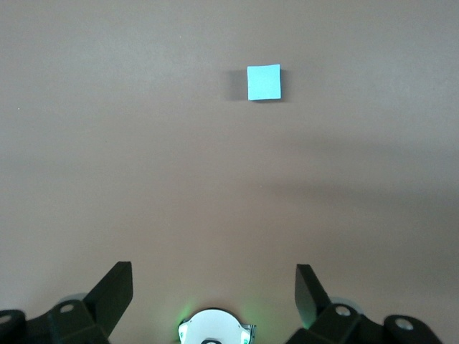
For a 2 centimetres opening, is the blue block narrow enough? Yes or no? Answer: no
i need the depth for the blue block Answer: 49.7 centimetres
